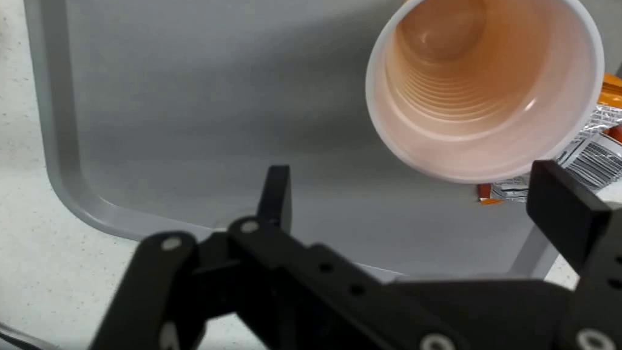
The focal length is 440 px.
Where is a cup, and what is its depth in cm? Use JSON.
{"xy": [485, 67], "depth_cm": 27.0}
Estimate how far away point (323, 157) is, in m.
0.345
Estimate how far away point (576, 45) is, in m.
0.180
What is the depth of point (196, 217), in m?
0.390
